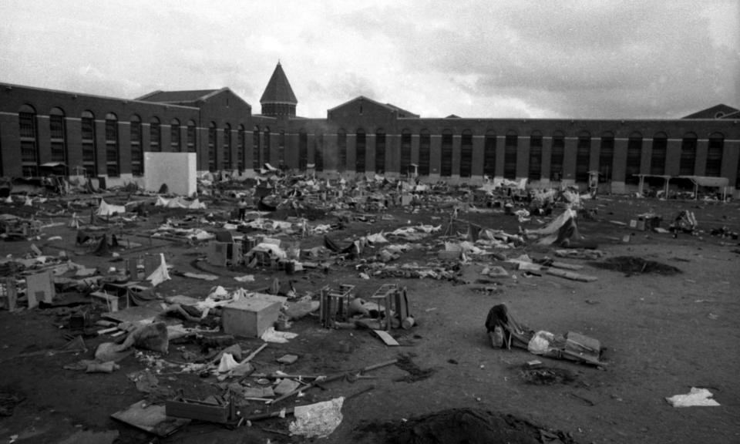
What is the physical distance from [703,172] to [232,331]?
57287 millimetres

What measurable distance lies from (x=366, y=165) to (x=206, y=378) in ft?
183

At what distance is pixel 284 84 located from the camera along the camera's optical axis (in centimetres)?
7106

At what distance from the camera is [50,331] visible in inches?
434

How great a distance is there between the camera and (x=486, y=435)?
20.4ft

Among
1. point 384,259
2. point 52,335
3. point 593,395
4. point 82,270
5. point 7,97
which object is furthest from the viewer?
point 7,97

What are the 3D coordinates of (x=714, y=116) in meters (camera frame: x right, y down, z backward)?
(41.76, -12.77, -61.03)

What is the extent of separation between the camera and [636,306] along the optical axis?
13.8 metres

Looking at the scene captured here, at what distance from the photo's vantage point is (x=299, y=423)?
735 cm

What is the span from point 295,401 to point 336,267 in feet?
33.3

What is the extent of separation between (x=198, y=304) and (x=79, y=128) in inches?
1450

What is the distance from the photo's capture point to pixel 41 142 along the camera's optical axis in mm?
39312

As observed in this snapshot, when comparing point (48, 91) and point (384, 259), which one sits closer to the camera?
point (384, 259)

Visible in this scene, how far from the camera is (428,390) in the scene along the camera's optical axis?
8.49m

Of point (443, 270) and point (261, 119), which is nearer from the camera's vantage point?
point (443, 270)

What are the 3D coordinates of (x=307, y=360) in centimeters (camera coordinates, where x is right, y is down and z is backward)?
(-121, 270, -982)

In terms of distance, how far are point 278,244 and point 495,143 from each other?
45.6 meters

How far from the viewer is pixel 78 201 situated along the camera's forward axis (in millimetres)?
33969

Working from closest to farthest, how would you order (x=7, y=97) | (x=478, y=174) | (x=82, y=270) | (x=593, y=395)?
(x=593, y=395), (x=82, y=270), (x=7, y=97), (x=478, y=174)

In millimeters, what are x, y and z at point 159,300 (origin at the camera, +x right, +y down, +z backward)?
(-5626, 2088, -13422)

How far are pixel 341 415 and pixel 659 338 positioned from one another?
7.86 metres

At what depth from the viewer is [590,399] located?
8266 mm

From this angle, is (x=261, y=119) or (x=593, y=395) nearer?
(x=593, y=395)
